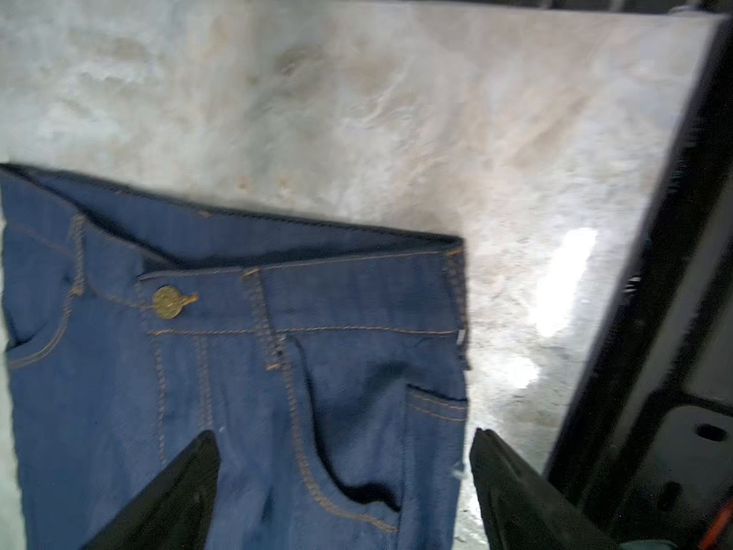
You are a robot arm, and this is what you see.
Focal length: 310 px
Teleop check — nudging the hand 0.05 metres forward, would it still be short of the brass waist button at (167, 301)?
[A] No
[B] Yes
B

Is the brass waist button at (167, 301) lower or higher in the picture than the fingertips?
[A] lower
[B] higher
B

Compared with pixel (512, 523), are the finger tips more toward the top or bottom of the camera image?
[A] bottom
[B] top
B

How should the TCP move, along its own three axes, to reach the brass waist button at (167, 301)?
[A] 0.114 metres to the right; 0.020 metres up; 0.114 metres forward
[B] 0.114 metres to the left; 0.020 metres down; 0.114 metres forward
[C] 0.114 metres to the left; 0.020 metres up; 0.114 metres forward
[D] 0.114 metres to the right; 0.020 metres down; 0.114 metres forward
B

